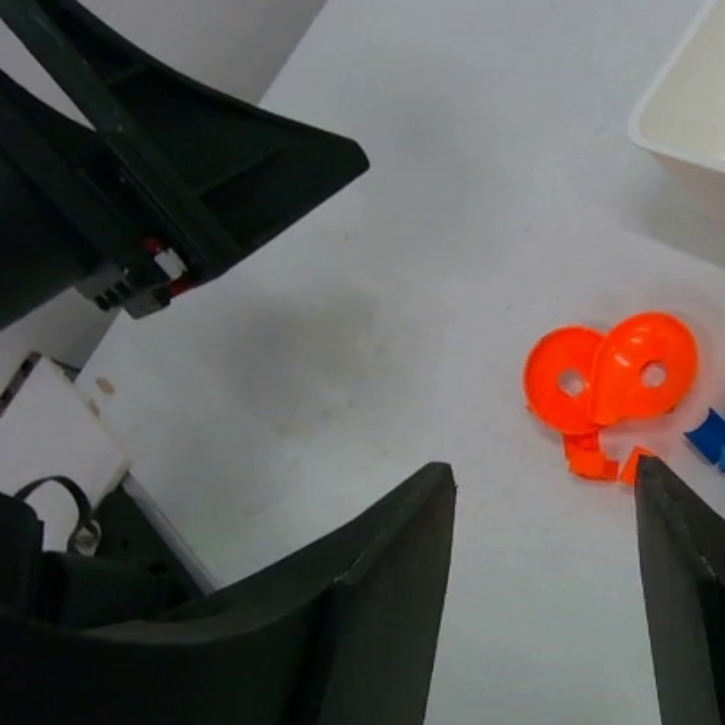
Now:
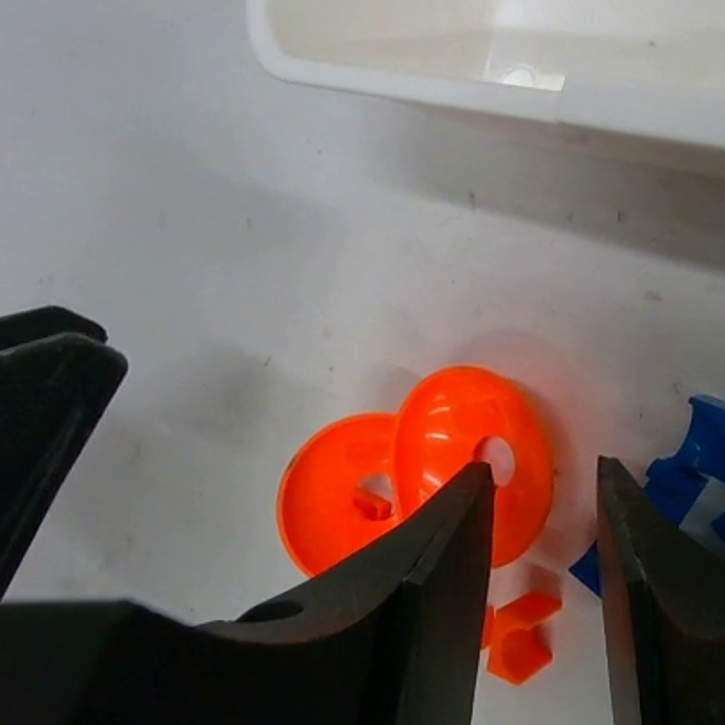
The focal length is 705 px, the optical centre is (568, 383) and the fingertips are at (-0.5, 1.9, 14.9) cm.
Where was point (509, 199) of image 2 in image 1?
[697, 248]
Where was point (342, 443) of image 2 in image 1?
[567, 340]
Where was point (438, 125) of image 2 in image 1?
[665, 204]
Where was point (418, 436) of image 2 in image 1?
[618, 347]
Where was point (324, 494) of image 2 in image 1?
[548, 367]
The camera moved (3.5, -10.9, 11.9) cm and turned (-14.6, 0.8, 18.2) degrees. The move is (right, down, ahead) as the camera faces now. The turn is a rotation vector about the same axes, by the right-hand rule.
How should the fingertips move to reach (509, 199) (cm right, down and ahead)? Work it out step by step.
Match in image 1: (697, 248)
Lens distortion: small
With the camera's turn undone = (697, 248) rotated by (14.6, -0.8, -18.2) degrees = (615, 15)
Parallax in y = 15 − 199 = -184 px
Pixels from centre = 15 − 383 = -368 px
Depth = (focal length × move down − pixels from centre × move ahead) ÷ parallax = (705 × (-10.9) − (-368) × 11.9) ÷ (-184) = (-7684.5 − (-4379.2)) ÷ (-184) = -3305.3 ÷ (-184) = 18.0 cm
Right of the camera = (x − centre x) × depth ÷ focal length = (509 − 568) × 18.0 ÷ 705 = -1.5 cm
Down from the camera = (y − centre y) × depth ÷ focal length = (199 − 383) × 18.0 ÷ 705 = -4.7 cm
From the fingertips = (right, down, depth) − fingertips = (-1.5, -4.7, 18.0) − (-0.5, 1.9, 14.9) = (-1.0, -6.6, 3.1) cm
Between the fingers? no
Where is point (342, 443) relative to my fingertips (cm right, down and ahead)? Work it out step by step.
Match in image 1: (567, 340)
Lens distortion: small
With the camera's turn undone = (567, 340) rotated by (14.6, -0.8, -18.2) degrees = (514, 160)
Parallax in y = 160 − 443 = -283 px
Pixels from centre = 160 − 383 = -223 px
Depth = (focal length × move down − pixels from centre × move ahead) ÷ parallax = (705 × (-10.9) − (-223) × 11.9) ÷ (-283) = (-7684.5 − (-2653.7)) ÷ (-283) = -5030.8 ÷ (-283) = 17.8 cm
Right of the camera = (x − centre x) × depth ÷ focal length = (342 − 568) × 17.8 ÷ 705 = -5.7 cm
Down from the camera = (y − centre y) × depth ÷ focal length = (443 − 383) × 17.8 ÷ 705 = 1.5 cm
From the fingertips = (right, down, depth) − fingertips = (-5.7, 1.5, 17.8) − (-0.5, 1.9, 14.9) = (-5.2, -0.4, 2.9) cm
Between the fingers? no
